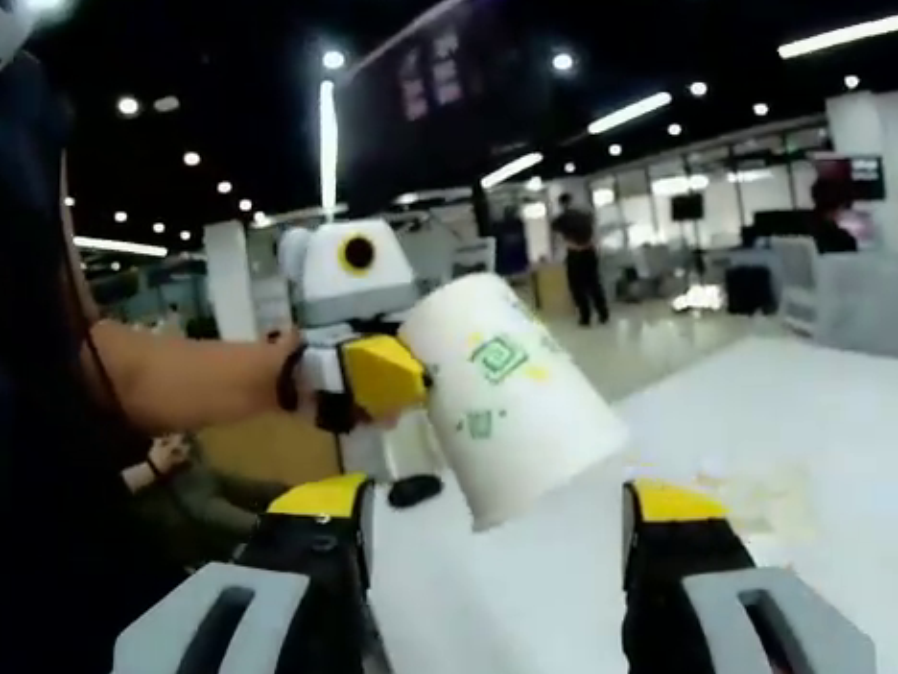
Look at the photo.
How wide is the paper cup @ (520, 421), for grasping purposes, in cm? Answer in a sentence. To fit around the paper cup @ (520, 421), the fingers should spread 5.4 cm.
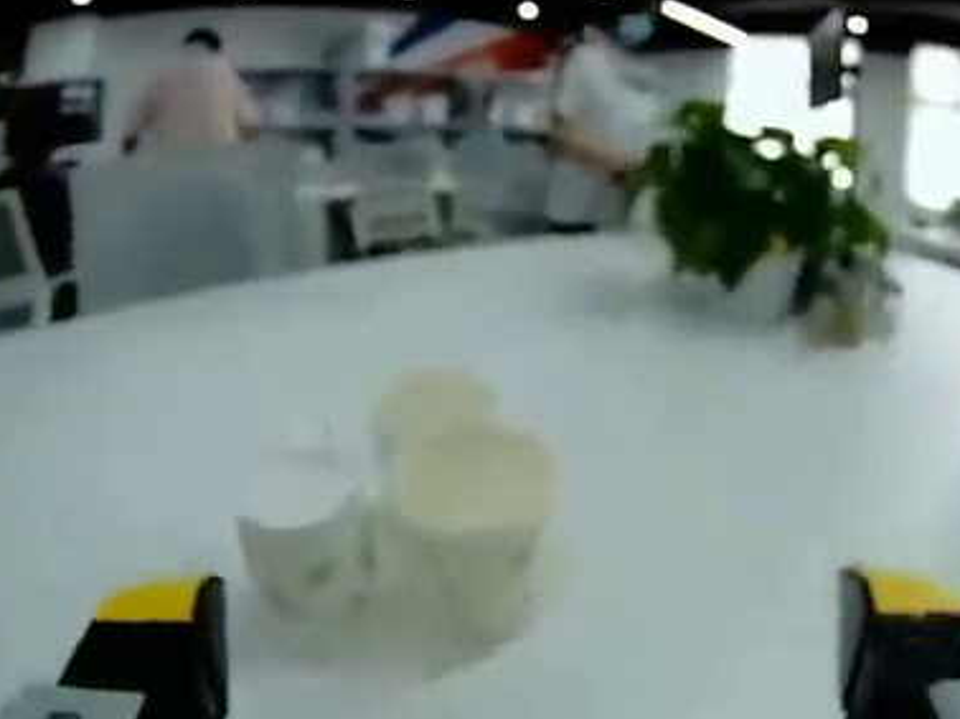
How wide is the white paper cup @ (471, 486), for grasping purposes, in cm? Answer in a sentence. To fit around the white paper cup @ (471, 486), the fingers should spread 6.2 cm.
